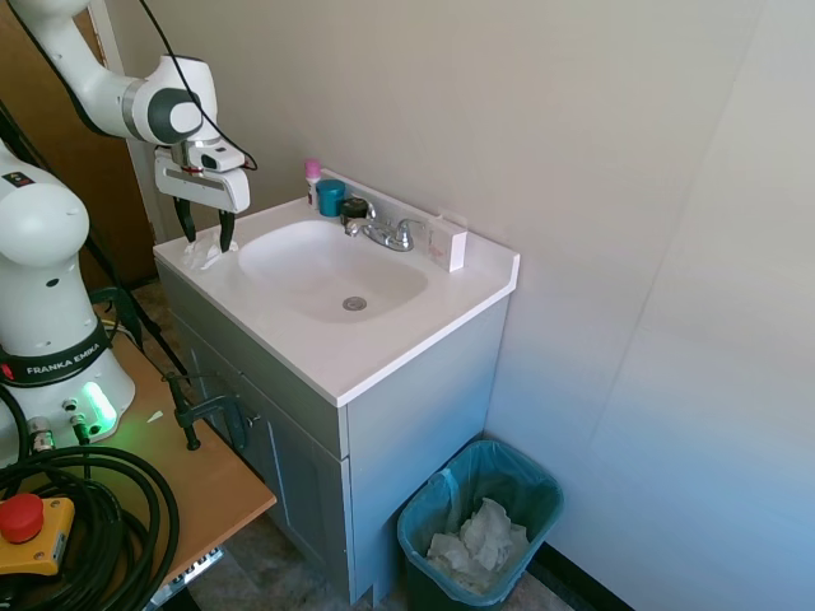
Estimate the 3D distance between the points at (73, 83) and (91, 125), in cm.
6.8
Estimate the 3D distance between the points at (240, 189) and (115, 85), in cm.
24.0
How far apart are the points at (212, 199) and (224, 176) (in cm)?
6.8
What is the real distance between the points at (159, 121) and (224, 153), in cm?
14.1
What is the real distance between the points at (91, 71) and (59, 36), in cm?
7.8
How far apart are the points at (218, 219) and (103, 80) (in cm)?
28.3
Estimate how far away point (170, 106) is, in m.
0.770
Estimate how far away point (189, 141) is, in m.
0.872
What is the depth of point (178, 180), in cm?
95.0
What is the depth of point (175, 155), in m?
0.892
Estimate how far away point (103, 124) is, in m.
0.793
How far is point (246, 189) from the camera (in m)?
0.932
